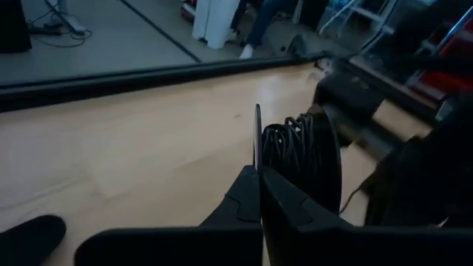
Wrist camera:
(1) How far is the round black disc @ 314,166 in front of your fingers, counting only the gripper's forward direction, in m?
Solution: 0.018 metres
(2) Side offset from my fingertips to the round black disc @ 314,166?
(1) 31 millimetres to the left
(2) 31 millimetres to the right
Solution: (2) 31 millimetres to the right
